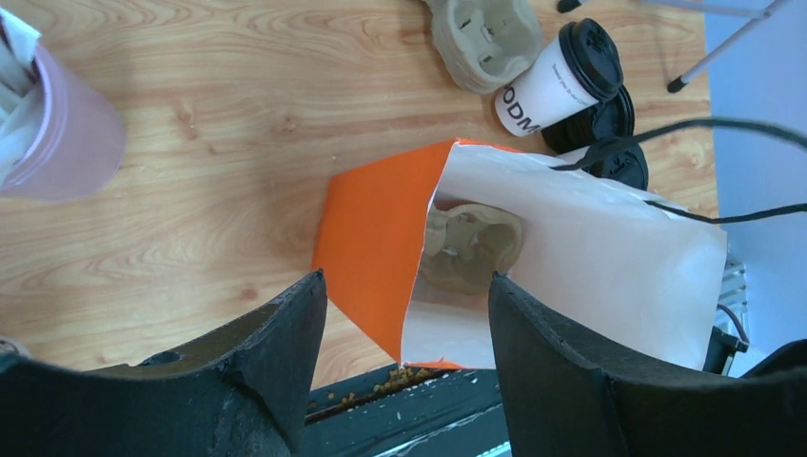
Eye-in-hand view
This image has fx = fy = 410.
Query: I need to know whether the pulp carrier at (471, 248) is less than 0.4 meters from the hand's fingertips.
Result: Yes.
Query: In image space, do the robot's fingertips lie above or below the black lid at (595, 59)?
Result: In the camera image, the robot's fingertips are below the black lid at (595, 59).
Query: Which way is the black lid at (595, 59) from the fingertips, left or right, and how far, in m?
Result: I'd say 0.181 meters to the right.
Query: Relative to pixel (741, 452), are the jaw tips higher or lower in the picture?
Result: The jaw tips are higher in the picture.
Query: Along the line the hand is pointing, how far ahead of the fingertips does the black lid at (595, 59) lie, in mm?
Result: The black lid at (595, 59) is 303 millimeters ahead.
